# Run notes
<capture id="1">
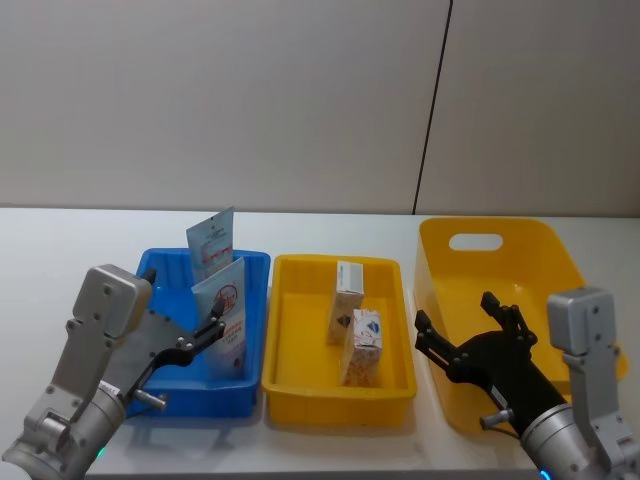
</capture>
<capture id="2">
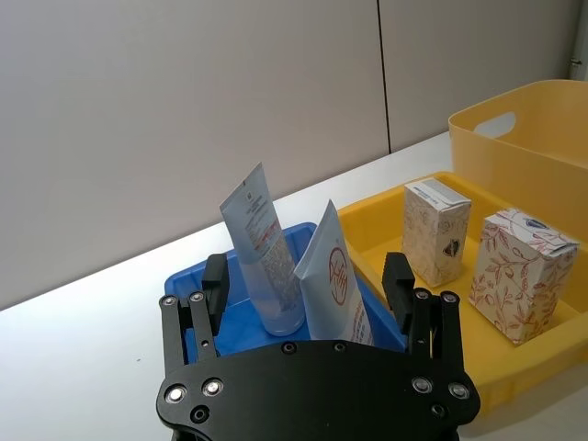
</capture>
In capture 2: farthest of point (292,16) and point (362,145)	point (362,145)
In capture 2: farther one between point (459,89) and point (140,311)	point (459,89)
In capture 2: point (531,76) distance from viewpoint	0.759 metres
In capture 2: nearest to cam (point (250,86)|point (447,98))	point (250,86)
